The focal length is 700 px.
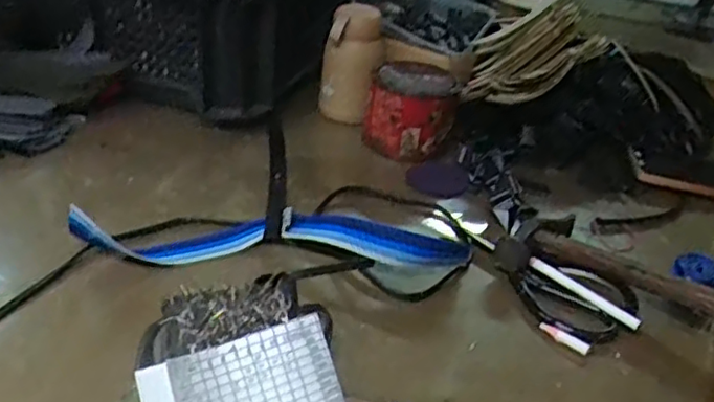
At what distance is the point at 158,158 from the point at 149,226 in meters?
0.14

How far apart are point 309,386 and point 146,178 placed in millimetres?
420

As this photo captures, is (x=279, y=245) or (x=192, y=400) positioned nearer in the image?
(x=192, y=400)

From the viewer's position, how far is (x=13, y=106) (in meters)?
0.77

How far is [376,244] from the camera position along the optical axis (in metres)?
0.61

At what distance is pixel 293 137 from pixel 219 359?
2.128 ft

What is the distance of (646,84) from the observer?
0.91 meters

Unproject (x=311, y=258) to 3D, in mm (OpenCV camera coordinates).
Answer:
(-40, 51, 623)

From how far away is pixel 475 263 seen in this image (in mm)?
669

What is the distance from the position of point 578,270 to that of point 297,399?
346mm

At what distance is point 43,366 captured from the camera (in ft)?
1.60

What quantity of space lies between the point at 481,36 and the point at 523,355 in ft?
1.74

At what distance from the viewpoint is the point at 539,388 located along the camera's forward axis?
0.52 metres

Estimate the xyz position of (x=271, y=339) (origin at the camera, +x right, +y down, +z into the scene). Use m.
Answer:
(-0.046, 0.075, 0.381)

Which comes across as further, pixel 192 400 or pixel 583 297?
pixel 583 297

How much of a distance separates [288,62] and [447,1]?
240 mm

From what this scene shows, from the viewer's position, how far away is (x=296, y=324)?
39.1cm

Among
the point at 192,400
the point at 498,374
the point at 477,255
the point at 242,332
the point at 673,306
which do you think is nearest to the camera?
the point at 192,400

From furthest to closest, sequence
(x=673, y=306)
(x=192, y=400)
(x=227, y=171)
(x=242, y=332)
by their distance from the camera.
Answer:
1. (x=227, y=171)
2. (x=673, y=306)
3. (x=242, y=332)
4. (x=192, y=400)

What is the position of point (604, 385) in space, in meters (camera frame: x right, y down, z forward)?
(0.189, 0.141, 0.536)

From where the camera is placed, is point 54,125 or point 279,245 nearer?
point 279,245

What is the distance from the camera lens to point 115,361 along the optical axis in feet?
1.60

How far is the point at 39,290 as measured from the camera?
55.9 centimetres
